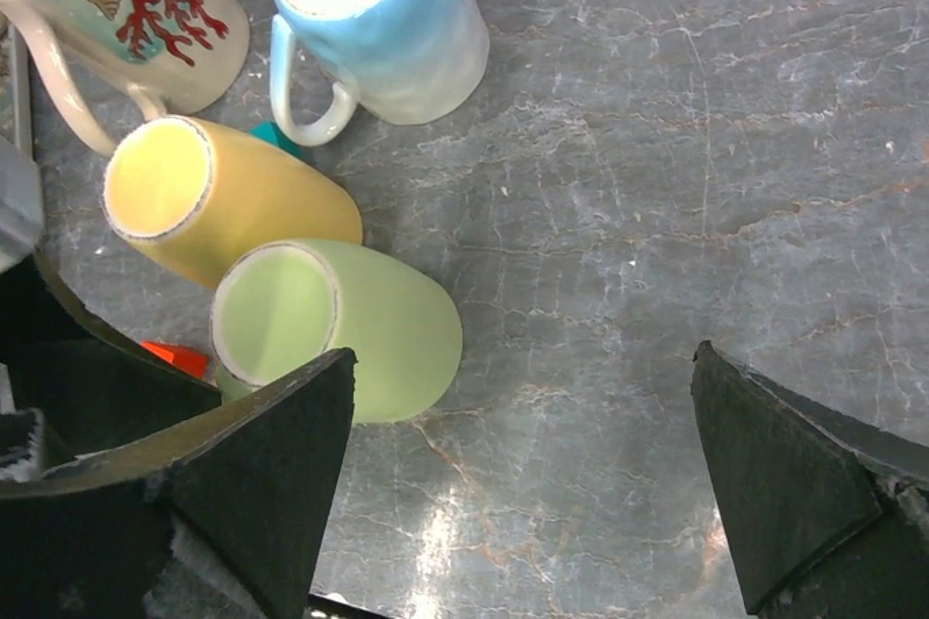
1. Determine whether the tall cream mug @ (208, 193) must move left or right to become horizontally centred in the image.
Right.
2. In the photo, does the blue mug @ (385, 21) need to be moved right or left to come in line with the stationary gripper?
Right.
3. In the wrist camera image, which vertical direction is the tall cream mug @ (208, 193) from the blue mug @ (385, 21)? Reply with down or up.
Down.
